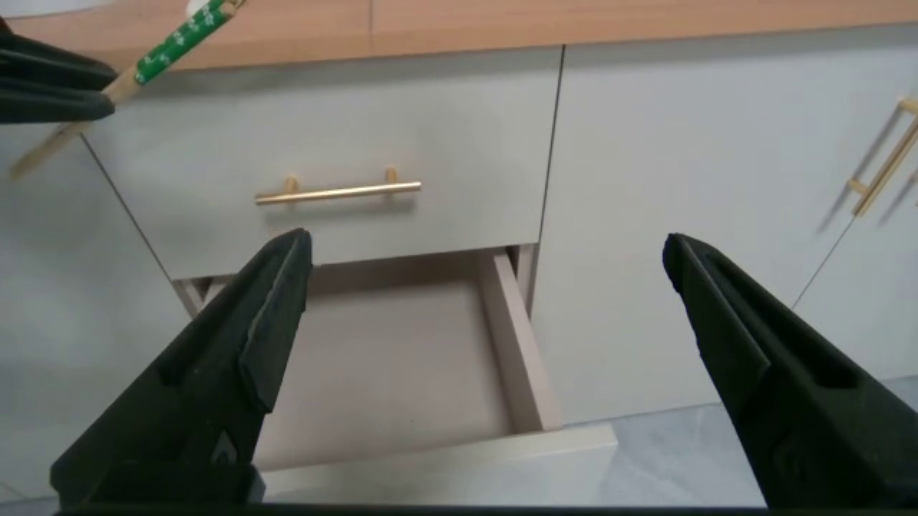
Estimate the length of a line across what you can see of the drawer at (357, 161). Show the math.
Actual size: about 37.7 cm
Opposite edges: (114, 181), (549, 147)
Size in pixels = sqrt((549 - 114)^2 + (181 - 147)^2) = 436 px
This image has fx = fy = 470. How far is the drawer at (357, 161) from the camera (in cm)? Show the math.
Depth = focal length * actual size / size in pixels = 470 * 37.7 / 436 = 40.6 cm
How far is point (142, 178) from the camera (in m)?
0.394
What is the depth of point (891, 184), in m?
0.512
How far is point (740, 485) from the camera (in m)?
0.795
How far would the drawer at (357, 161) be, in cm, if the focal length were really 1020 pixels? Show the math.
Depth = focal length * actual size / size in pixels = 1020 * 37.7 / 436 = 88.2 cm
